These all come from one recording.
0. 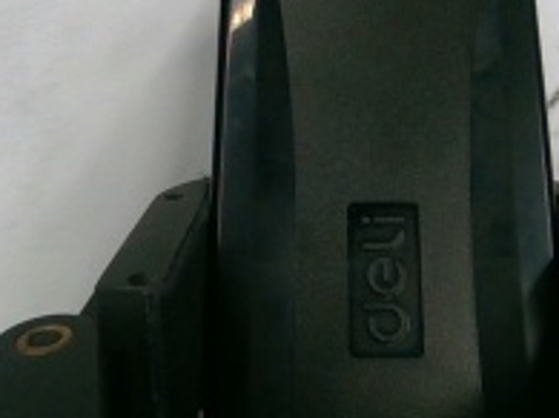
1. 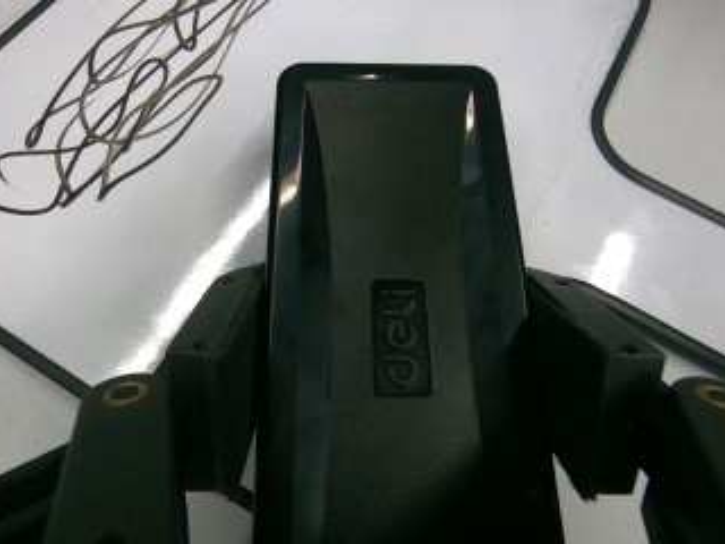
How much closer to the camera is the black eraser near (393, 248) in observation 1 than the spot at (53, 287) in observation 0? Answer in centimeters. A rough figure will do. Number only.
5
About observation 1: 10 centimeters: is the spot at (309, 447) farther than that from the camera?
No.
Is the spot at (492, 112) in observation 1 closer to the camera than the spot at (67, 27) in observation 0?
Yes.
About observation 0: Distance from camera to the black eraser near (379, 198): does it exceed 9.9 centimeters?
No.
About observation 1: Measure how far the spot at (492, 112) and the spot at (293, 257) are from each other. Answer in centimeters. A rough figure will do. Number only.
5
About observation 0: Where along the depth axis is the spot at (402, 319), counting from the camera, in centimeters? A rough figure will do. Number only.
7
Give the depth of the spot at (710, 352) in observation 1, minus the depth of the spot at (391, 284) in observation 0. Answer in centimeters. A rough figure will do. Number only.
5
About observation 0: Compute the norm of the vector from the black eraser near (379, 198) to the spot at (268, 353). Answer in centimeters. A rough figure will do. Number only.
2
